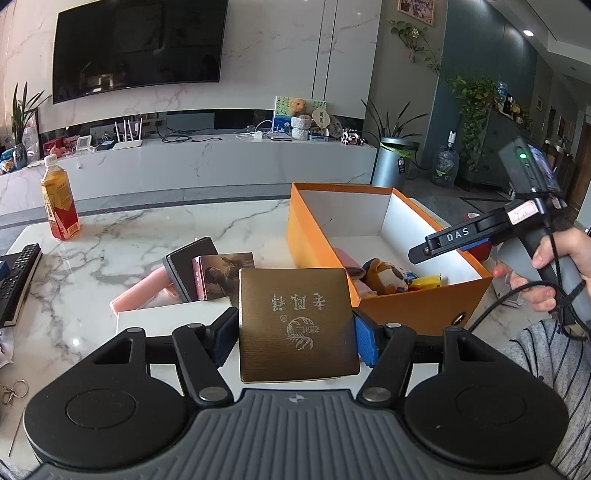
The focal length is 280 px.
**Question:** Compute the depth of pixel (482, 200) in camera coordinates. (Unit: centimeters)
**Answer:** Approximately 233.9 cm.

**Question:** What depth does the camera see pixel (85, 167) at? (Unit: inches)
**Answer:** I'd estimate 52.7 in.

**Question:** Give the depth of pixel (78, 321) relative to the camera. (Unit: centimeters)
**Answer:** The camera is 28.8 cm from pixel (78, 321).

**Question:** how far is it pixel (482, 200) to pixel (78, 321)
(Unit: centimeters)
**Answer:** ~305.6 cm

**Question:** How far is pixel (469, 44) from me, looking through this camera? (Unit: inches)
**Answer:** The camera is 72.0 in from pixel (469, 44).

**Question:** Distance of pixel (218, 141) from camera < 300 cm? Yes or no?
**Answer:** Yes

